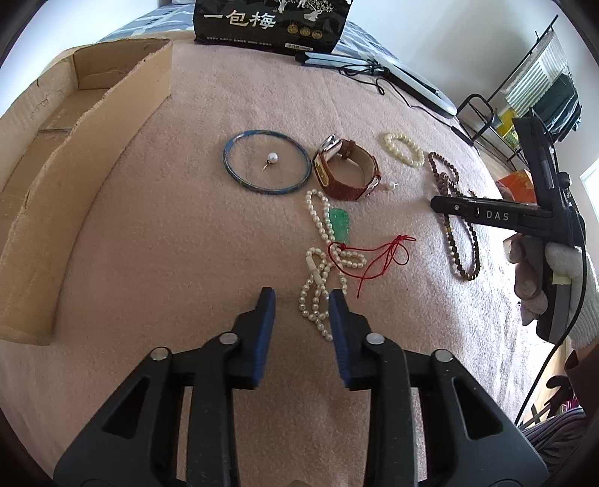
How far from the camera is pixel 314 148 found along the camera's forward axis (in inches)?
7.76

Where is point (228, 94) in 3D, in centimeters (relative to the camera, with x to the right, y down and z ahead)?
(-7.4, -14.7, 20.0)

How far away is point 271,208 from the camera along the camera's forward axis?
154 millimetres

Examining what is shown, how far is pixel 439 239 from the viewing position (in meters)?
0.198

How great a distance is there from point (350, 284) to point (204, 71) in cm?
28.2

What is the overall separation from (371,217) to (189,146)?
6.16 inches

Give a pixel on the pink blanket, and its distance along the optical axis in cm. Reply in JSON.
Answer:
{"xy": [149, 232], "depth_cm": 12.0}

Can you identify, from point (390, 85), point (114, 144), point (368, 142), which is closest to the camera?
point (114, 144)

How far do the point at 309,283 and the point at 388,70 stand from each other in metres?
0.480

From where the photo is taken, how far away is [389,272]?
0.161 m

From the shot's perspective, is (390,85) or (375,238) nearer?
(375,238)

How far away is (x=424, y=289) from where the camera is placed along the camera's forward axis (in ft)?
0.545

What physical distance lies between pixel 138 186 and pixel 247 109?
0.125 m

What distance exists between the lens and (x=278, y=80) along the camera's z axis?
0.787 ft

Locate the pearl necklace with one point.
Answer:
[318,262]

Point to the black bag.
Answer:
(273, 22)

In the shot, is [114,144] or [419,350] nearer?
[114,144]

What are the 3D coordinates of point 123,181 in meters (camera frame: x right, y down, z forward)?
(-0.127, -0.039, 0.126)

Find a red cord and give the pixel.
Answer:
(374,255)

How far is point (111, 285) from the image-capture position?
99 mm

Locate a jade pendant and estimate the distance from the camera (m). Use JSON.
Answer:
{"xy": [340, 224], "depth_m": 0.166}

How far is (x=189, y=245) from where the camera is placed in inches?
4.96
